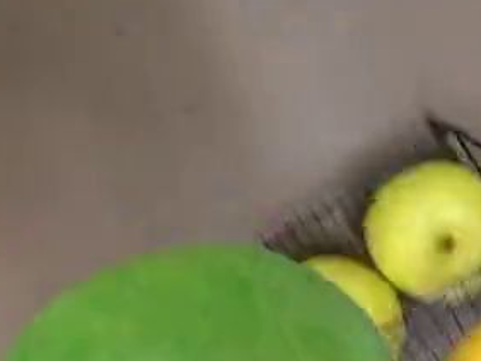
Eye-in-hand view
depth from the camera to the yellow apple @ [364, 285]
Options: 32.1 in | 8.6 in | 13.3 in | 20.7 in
20.7 in
